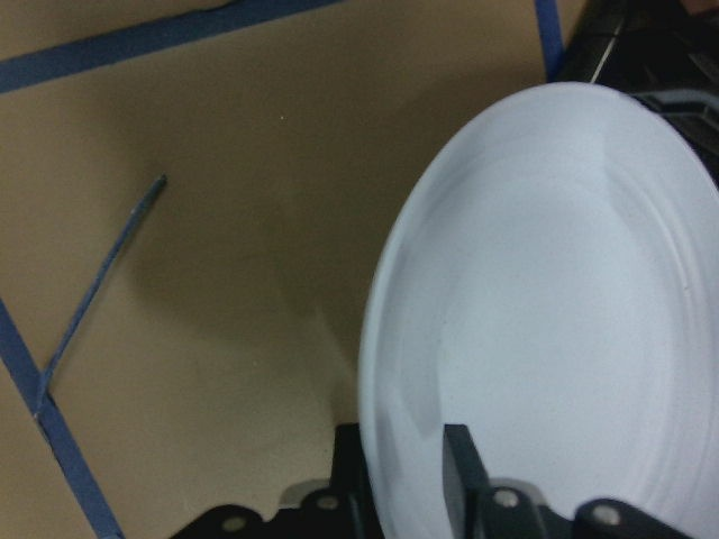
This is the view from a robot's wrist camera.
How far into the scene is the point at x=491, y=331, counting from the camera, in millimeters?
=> 191 mm
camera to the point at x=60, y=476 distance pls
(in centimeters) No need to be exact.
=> 20 cm
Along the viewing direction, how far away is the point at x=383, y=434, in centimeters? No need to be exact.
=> 15 cm
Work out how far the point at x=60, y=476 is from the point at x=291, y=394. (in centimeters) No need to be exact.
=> 9 cm
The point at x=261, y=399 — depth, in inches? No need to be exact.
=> 9 in
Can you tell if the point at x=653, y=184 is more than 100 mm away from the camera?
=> yes
